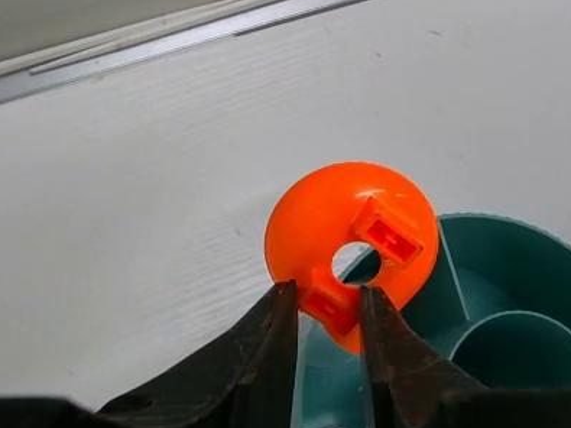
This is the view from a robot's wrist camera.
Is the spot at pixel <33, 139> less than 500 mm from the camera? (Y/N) Y
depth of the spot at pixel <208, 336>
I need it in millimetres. 289 mm
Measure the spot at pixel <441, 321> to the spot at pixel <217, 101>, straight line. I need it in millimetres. 185 mm
